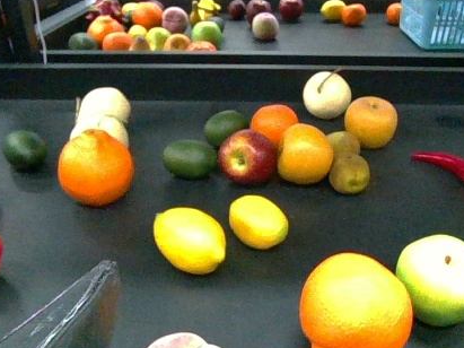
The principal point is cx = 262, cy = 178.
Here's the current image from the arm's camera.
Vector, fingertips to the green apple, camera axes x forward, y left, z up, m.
(0.315, -0.160, -0.071)
